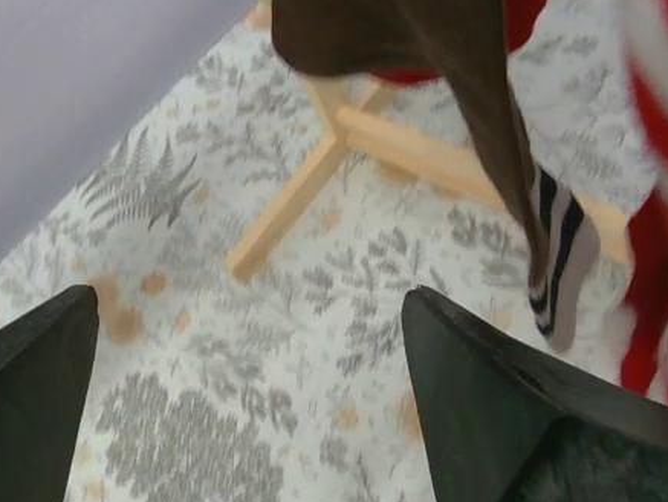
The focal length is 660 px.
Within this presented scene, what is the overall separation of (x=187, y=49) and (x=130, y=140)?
11.5 cm

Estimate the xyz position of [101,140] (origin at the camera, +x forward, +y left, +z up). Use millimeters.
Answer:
(610, 224, 106)

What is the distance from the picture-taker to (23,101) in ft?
1.821

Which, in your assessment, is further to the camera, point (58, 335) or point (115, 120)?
point (115, 120)

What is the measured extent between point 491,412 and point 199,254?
424mm

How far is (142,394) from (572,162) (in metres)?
0.331

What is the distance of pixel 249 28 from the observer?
60.8 cm

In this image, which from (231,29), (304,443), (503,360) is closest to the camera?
(503,360)

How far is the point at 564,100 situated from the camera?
470 millimetres

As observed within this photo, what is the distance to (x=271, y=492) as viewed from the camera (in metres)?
0.405

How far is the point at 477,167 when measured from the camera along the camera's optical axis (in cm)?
42.5

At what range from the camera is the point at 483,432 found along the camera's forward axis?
0.342 feet

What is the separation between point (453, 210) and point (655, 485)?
0.401m

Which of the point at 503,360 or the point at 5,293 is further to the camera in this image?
the point at 5,293

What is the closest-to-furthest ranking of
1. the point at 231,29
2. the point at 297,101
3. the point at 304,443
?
1. the point at 304,443
2. the point at 297,101
3. the point at 231,29

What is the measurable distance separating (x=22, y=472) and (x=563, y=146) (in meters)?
0.420

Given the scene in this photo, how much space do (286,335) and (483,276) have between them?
0.134 metres

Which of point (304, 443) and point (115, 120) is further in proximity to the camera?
point (115, 120)

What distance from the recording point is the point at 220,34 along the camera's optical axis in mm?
627

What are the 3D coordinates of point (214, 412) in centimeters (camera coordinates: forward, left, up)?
(44.0, 8.1, -10.7)

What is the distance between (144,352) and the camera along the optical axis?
47.8cm

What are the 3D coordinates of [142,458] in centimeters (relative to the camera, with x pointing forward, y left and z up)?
(44.0, 13.0, -14.0)

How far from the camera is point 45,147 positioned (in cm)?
59.5
